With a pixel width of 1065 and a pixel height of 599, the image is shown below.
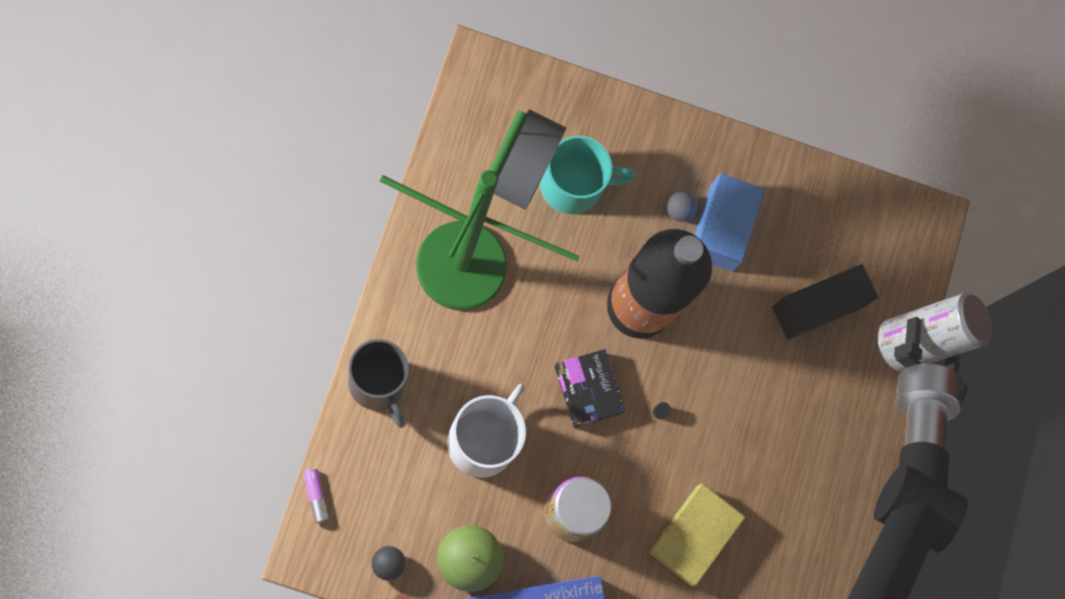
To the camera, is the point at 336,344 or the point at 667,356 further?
the point at 336,344

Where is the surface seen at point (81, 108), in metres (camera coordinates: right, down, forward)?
(-0.854, -0.362, 3.007)

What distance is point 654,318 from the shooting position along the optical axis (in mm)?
1954

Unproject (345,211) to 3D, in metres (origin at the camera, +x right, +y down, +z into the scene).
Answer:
(-0.356, -0.167, 3.025)

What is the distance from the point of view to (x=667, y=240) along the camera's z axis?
1836 mm

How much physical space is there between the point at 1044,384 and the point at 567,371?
718 mm

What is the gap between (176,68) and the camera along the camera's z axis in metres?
3.046

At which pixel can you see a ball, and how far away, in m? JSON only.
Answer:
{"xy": [681, 206], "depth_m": 2.086}

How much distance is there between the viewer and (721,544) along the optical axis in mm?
2003

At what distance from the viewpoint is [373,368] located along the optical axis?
6.654 feet

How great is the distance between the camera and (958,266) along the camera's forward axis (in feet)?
10.324

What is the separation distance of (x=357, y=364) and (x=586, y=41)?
1.320 m

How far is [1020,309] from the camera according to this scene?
2449mm

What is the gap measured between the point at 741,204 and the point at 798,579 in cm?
49.0

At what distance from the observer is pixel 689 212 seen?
6.856 feet

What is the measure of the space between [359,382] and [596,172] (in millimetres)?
422

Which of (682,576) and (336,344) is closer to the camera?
(682,576)

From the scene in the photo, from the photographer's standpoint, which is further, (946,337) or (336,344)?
(336,344)
